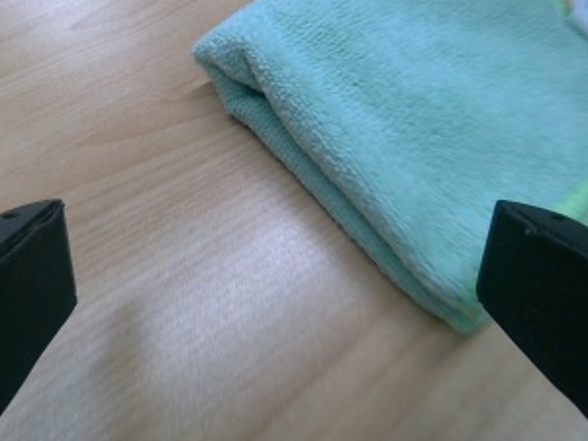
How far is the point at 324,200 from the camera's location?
0.14 meters

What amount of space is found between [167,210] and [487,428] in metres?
0.11

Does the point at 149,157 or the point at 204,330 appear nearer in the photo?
the point at 204,330

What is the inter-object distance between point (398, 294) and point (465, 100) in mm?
63

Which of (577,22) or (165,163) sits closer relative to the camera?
(165,163)

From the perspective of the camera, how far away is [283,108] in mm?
128

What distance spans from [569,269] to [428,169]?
59mm

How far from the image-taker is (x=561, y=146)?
5.53 inches

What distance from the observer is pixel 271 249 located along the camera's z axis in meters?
0.13

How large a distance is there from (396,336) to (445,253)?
0.03 m

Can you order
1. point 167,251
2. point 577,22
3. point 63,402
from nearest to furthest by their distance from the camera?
point 63,402, point 167,251, point 577,22

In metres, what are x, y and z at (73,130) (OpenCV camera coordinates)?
(-0.077, -0.032, 0.142)

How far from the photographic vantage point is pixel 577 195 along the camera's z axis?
13.4 cm

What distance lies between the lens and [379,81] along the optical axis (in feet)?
0.44

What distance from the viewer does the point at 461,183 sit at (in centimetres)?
12.7

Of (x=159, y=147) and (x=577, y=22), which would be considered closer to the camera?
(x=159, y=147)

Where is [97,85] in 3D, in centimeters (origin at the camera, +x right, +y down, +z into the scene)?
(-7.3, -5.0, 15.1)

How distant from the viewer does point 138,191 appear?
0.13 m

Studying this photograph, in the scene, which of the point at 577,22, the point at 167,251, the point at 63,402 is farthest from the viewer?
the point at 577,22

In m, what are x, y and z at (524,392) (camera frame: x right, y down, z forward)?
(0.062, 0.047, 0.121)

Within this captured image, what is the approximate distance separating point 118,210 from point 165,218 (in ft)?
0.05

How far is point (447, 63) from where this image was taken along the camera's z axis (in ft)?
0.47

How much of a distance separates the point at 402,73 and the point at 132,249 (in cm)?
10.0
